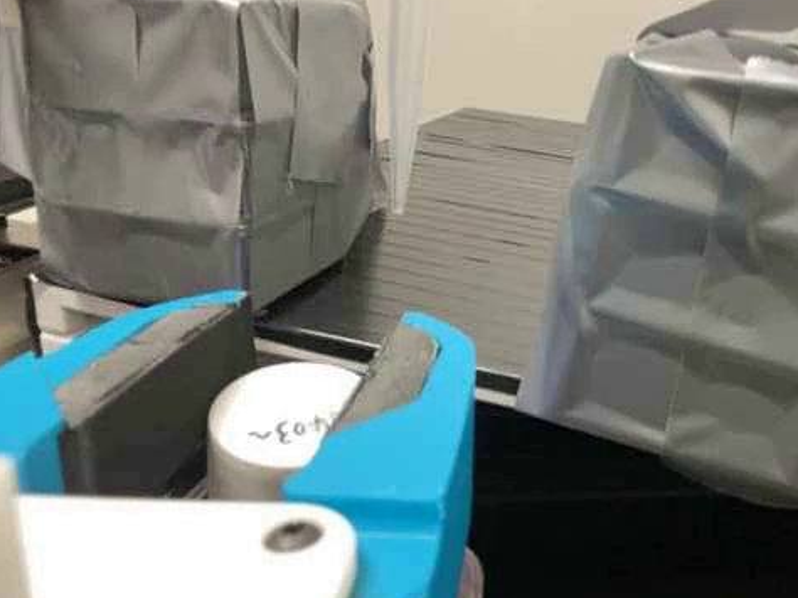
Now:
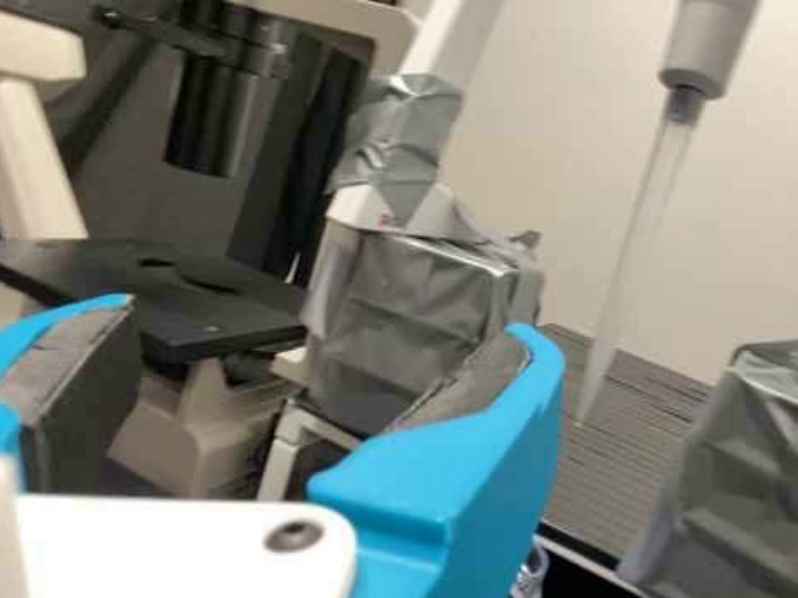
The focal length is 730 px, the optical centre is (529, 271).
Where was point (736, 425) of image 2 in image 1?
[640, 145]
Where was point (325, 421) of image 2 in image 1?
[85, 294]
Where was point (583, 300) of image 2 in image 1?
[506, 82]
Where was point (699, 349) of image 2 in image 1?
hidden
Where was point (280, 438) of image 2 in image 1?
[46, 330]
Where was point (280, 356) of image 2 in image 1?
[13, 219]
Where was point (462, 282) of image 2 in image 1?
[186, 32]
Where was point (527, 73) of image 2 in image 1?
out of view
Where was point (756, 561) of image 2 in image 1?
[708, 345]
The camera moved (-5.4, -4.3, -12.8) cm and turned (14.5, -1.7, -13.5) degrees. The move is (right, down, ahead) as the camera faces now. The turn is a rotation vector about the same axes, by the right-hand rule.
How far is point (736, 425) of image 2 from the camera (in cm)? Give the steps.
Match in image 1: (640, 145)
Lens distortion: small
With the camera's turn undone = (640, 145) rotated by (-14.5, 1.7, 13.5) degrees = (666, 361)
Parallax in x = 666 - 736 = -70 px
Pixels from centre = 666 - 529 = 137 px
Depth = (focal length × move right - pixels from centre × move ahead) / parallax = (730 × (-5.4) - 137 × (-12.8)) / (-70) = (-3942 - (-1753.6)) / (-70) = -2188.4 / (-70) = 31.3 cm
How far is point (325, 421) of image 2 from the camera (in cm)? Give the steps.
Match in image 1: (85, 294)
Lens distortion: too large to triangulate
Depth by eye ≈ 41.5 cm
